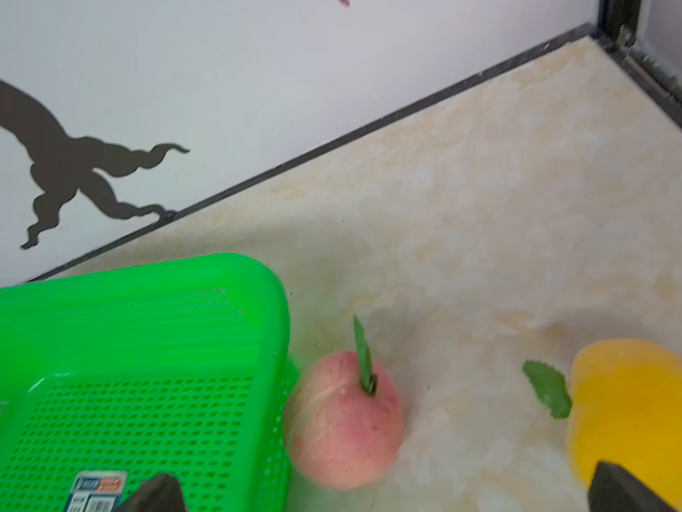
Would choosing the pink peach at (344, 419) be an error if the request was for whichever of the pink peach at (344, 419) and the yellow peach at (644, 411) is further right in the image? yes
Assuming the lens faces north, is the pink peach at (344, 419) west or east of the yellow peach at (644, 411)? west
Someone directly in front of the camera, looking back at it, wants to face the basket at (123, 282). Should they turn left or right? right
